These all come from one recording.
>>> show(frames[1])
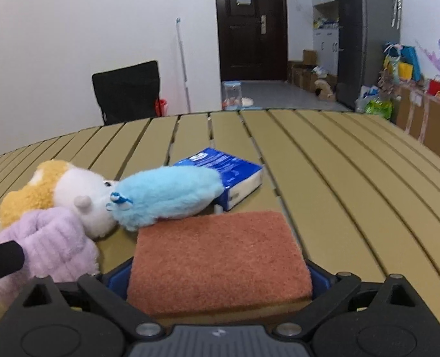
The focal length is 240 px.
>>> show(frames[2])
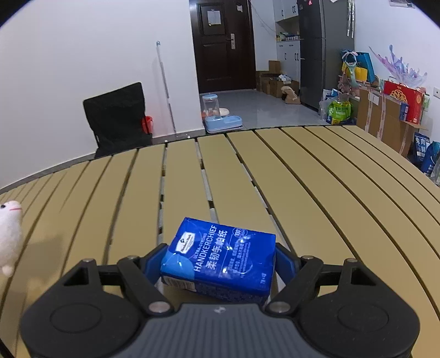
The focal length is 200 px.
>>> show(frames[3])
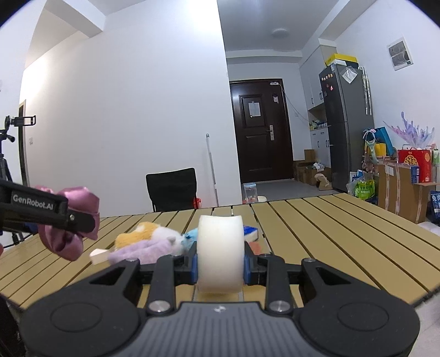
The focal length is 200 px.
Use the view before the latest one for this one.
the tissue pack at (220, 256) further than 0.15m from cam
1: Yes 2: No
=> 2
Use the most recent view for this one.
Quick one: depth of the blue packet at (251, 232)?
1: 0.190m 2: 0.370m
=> 2
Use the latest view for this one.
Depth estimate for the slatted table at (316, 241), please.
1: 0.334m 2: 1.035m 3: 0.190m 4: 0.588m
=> 1
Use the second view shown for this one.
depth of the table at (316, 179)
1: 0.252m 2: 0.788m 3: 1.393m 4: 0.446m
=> 1
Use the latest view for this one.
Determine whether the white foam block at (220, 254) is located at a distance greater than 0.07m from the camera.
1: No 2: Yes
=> 2
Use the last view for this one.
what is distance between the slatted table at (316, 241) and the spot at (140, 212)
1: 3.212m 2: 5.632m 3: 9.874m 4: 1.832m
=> 4
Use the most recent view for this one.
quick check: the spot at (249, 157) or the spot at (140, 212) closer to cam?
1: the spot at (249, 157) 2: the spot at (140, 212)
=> 2
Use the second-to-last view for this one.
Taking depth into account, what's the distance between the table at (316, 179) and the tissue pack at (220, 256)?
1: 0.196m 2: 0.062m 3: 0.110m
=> 1
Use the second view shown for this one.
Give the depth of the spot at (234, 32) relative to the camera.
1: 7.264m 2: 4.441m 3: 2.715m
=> 3
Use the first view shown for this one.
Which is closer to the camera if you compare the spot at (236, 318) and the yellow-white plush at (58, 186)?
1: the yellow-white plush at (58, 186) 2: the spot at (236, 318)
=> 2
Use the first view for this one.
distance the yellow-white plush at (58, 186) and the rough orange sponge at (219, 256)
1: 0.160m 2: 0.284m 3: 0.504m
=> 1
